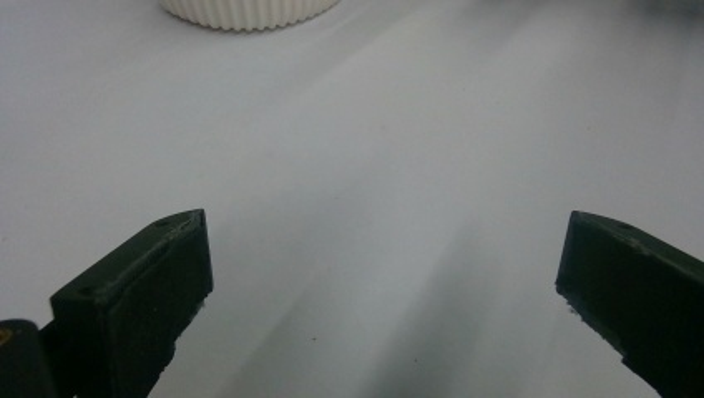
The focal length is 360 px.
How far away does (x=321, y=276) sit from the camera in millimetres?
140

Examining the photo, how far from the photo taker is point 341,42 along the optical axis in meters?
0.232

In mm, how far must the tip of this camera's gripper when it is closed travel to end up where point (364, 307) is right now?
39

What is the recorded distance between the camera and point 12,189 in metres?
0.151

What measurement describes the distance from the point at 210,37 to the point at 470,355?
8.90 inches

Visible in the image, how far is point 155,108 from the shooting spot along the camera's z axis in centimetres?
18.5

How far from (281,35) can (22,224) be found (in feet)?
0.555

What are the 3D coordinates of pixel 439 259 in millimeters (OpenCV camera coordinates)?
(36, 25, 148)

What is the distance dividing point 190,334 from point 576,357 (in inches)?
5.44

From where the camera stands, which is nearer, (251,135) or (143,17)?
(251,135)

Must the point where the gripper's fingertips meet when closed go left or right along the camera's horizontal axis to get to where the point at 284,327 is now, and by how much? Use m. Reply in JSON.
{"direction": "left", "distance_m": 0.034}

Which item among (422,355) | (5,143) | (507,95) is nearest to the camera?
(422,355)

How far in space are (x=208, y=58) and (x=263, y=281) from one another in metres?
0.145

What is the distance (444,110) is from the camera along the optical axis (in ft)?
0.665

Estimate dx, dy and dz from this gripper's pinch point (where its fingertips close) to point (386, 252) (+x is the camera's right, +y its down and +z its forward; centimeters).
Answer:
(0.4, 1.5, 3.5)

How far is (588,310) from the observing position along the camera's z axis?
84mm

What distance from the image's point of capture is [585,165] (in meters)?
0.187

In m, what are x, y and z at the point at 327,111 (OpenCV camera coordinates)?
(-0.013, -0.047, 0.194)

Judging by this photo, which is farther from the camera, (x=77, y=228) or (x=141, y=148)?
(x=141, y=148)

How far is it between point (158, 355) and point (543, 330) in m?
0.129

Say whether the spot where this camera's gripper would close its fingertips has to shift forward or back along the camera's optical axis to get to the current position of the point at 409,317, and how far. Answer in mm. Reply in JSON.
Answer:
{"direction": "forward", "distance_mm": 20}

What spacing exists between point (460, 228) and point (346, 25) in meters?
0.166

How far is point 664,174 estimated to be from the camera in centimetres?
18.8

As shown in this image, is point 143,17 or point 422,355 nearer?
point 422,355

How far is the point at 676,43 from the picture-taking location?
10.52 inches

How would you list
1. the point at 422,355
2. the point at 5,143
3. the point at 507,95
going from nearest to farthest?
the point at 422,355
the point at 5,143
the point at 507,95

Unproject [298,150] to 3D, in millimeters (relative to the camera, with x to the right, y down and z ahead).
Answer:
(-26, -24, 176)
